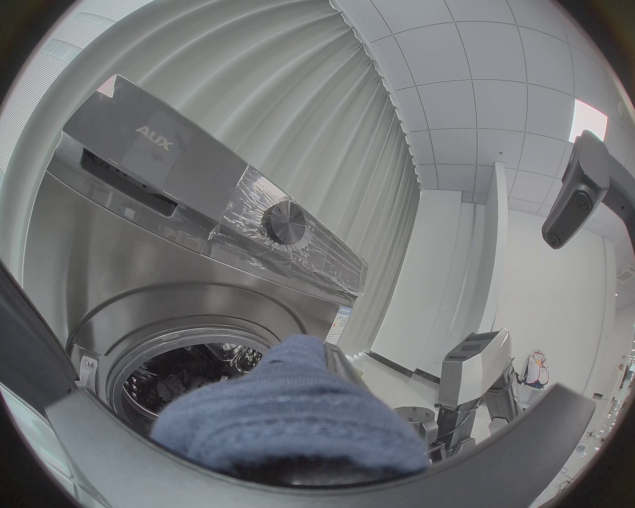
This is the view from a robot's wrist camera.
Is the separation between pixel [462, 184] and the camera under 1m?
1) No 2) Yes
1
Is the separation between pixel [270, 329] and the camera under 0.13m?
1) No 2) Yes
1
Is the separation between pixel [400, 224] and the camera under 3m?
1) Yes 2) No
1
